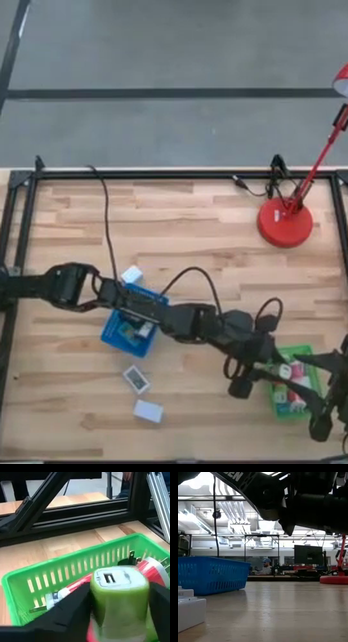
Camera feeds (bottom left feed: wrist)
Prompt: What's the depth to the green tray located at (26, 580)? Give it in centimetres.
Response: 15.7 centimetres

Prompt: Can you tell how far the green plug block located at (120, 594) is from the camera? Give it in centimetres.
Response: 8.3 centimetres

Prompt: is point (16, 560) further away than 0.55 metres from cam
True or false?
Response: False

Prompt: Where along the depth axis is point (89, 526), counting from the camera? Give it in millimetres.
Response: 317 millimetres

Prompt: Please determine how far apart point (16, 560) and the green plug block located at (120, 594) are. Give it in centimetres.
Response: 20.5 centimetres

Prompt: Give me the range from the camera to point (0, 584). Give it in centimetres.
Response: 22.1 centimetres

